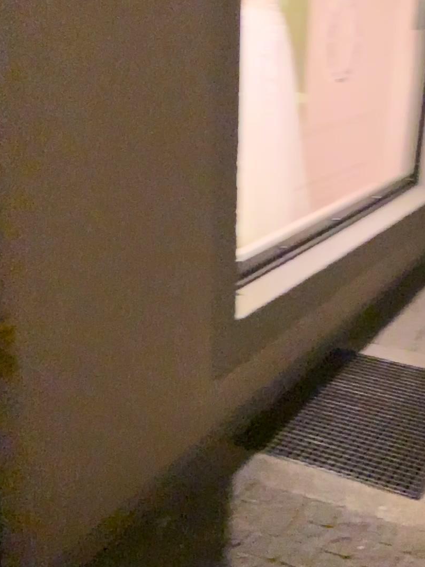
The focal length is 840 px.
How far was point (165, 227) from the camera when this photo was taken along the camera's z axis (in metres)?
2.31

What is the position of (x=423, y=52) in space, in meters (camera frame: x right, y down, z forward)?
(1.12, -1.22, 4.52)

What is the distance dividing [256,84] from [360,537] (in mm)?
2926

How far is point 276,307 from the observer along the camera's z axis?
3.12m

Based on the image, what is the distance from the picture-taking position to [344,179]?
420 centimetres

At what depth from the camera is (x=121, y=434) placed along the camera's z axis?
2.26 metres

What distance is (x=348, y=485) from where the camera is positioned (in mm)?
2478

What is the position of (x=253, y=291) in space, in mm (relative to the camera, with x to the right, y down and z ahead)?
(143, 28, 2993)

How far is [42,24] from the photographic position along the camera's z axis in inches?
68.7

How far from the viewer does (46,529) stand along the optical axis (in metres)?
2.03

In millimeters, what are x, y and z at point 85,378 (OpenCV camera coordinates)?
(-312, 235, 2078)

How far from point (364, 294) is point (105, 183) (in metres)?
2.11

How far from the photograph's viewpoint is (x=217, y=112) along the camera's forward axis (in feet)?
8.06

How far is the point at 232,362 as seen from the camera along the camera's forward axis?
9.44 feet

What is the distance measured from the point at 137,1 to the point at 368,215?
90.8 inches

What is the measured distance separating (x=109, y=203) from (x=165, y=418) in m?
0.73
